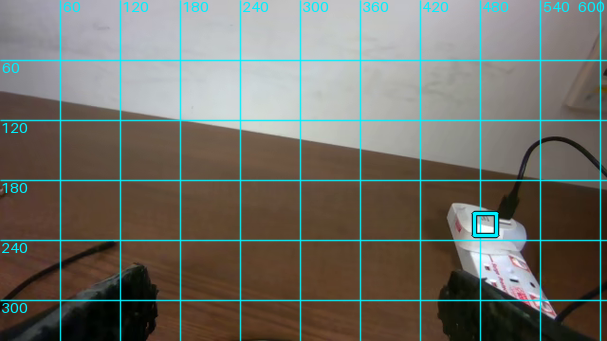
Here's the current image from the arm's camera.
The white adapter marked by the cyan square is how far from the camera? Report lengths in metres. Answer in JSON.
{"value_m": 0.332}

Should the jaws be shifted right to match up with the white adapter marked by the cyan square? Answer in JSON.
{"value": true}

